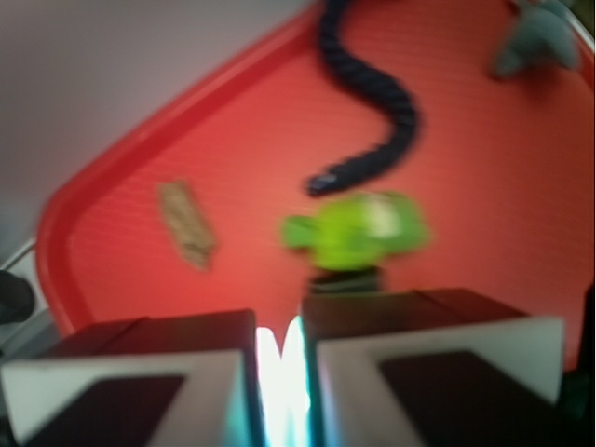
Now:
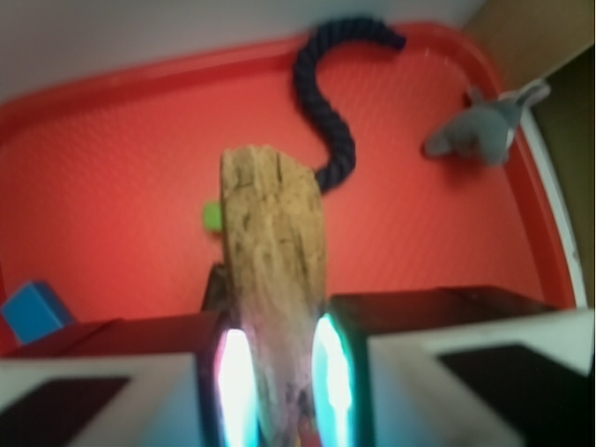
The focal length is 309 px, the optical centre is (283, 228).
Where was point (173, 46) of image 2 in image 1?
[187, 74]
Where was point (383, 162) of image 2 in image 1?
[451, 105]
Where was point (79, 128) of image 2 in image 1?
[130, 192]
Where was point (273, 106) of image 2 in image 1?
[308, 93]
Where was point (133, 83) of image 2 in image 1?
[163, 128]
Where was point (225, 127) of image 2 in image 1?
[268, 135]
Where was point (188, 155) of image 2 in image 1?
[242, 179]
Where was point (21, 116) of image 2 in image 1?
[73, 201]
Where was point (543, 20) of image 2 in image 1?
out of view
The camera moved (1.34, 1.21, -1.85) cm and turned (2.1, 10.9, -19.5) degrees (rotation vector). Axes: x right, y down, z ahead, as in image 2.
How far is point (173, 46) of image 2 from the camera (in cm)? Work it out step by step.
In image 1: (187, 74)
Lens distortion: too large to triangulate
Depth by eye: about 20.0 cm
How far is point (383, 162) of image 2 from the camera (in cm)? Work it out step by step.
In image 1: (451, 105)
Lens distortion: too large to triangulate
Depth by eye: about 22.3 cm
